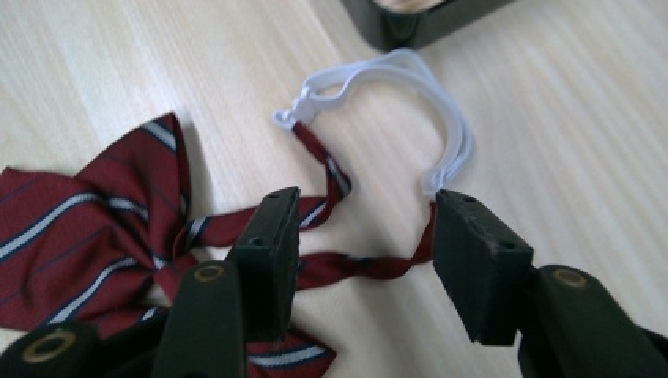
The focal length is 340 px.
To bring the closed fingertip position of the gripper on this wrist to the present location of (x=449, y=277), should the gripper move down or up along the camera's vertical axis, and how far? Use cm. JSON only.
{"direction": "down", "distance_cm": 1.7}

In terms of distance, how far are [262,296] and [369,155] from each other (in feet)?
0.288

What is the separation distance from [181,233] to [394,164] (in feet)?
0.294

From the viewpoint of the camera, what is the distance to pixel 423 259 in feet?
0.458

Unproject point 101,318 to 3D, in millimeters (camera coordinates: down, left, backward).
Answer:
(50, 88, -129)

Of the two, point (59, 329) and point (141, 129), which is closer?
point (59, 329)

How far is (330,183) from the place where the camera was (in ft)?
0.449

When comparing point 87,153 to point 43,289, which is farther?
point 87,153

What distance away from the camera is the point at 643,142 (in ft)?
0.471

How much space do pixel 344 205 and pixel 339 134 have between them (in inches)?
1.20

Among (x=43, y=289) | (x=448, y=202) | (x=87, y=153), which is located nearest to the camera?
(x=448, y=202)

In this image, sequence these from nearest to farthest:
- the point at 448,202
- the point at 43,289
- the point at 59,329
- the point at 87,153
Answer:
the point at 59,329
the point at 448,202
the point at 43,289
the point at 87,153

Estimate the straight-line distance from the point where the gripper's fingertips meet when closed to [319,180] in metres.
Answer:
0.038

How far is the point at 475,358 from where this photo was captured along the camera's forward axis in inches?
5.37

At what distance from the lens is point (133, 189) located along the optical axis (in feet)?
0.454

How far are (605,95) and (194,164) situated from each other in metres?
0.180

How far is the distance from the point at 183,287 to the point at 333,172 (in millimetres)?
83

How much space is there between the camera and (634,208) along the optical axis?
141 mm

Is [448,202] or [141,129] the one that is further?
[141,129]

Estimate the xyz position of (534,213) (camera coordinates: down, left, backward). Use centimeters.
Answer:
(1.0, -8.4, -14.2)

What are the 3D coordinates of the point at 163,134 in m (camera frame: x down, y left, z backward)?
(-0.022, 0.068, -0.136)

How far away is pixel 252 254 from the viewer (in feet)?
0.231

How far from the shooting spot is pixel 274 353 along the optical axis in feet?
0.403

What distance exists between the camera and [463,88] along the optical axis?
0.148 meters

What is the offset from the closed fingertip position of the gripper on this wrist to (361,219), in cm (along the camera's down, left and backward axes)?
(0.6, -0.3, -3.1)

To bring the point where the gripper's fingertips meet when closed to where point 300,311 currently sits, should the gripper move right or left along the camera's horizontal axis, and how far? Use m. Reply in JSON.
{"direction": "left", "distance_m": 0.023}

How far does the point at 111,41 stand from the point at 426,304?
18.0cm
